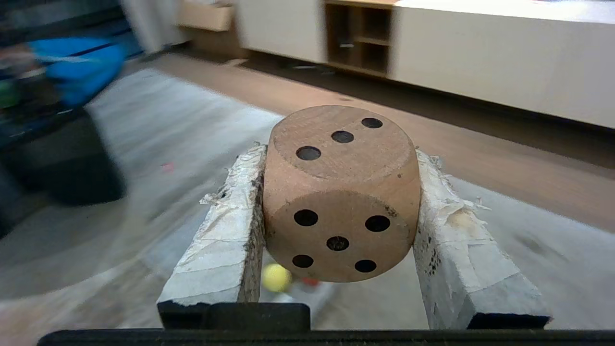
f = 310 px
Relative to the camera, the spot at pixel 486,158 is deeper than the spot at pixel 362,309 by 360 mm.
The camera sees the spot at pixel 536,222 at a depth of 899 mm.
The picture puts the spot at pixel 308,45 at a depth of 1558 mm.
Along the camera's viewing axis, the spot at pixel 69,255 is 931 mm out.
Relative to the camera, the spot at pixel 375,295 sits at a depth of 769 mm.
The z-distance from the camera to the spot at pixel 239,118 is 1438 mm.
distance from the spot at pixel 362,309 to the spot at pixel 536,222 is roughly 589 mm
